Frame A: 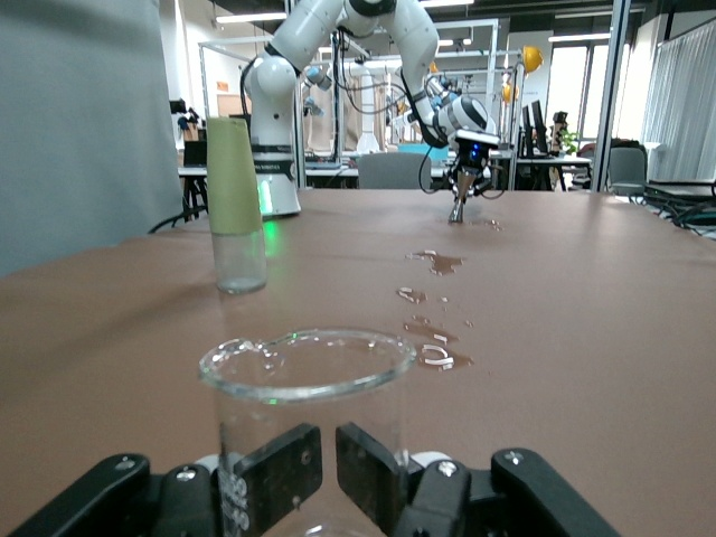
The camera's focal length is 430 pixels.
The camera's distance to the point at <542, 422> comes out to 33.1 cm.
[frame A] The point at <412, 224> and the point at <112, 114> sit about 128.4 cm from each other.
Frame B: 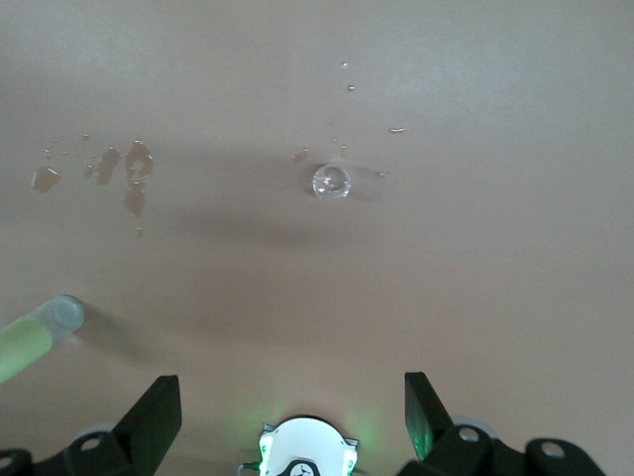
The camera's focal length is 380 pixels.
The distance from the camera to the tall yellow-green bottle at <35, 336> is 60.5 cm.
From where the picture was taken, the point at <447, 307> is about 62.8 cm away.
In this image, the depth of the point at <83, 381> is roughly 76.2 cm.
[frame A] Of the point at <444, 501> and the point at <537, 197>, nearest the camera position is the point at <444, 501>.
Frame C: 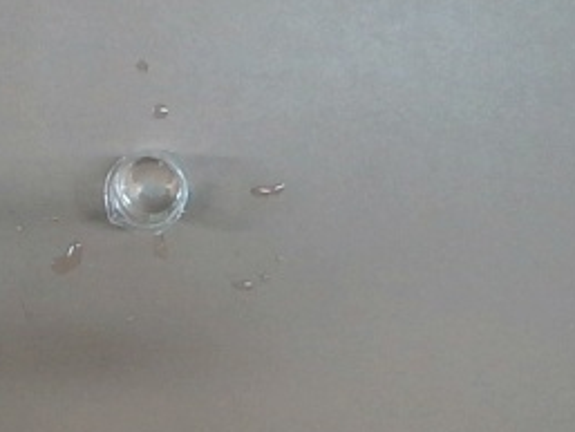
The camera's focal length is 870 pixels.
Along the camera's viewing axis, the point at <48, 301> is 58.8 cm out.
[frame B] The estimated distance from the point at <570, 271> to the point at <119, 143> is 73.0 cm.
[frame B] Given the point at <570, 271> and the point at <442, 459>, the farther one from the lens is the point at <570, 271>.
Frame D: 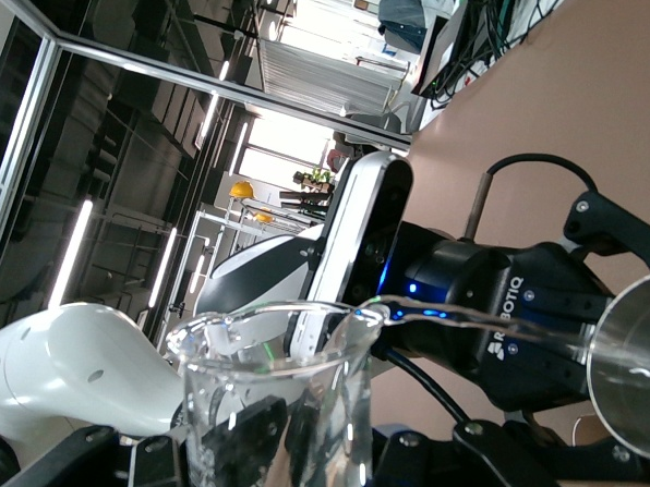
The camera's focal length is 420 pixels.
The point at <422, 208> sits 103.0 cm from the camera.
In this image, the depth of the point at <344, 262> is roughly 22.4 cm.
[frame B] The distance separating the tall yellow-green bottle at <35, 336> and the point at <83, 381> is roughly 20.4 cm.
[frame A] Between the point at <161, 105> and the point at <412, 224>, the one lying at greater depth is the point at <161, 105>.
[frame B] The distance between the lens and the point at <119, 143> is 60.0 cm.
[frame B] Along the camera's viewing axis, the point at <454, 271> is 60.8 cm out.
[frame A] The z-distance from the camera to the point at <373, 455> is 10.0 cm.
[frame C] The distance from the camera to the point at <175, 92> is 57.6 cm.
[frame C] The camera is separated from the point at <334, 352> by 60.7 cm.
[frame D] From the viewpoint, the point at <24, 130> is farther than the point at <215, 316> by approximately 112.2 cm.
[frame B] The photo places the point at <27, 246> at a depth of 67.7 cm.
